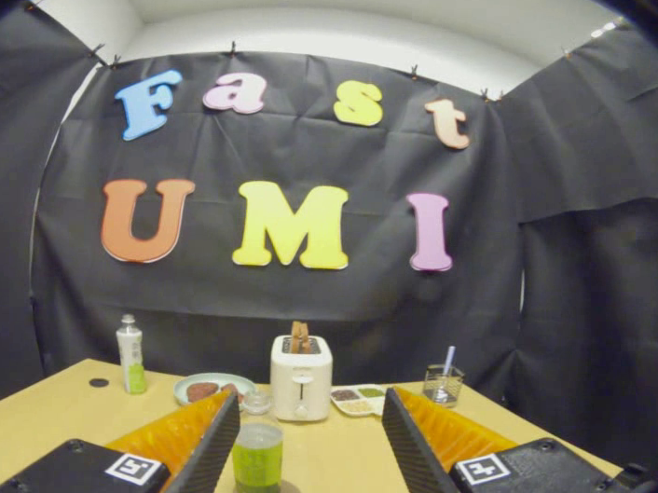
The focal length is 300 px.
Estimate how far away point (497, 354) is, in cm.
94.3
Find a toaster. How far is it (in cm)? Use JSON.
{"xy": [301, 370], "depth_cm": 54.4}
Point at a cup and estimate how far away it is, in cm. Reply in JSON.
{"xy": [442, 384], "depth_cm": 61.1}
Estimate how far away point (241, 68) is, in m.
0.897
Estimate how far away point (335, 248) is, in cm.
91.2
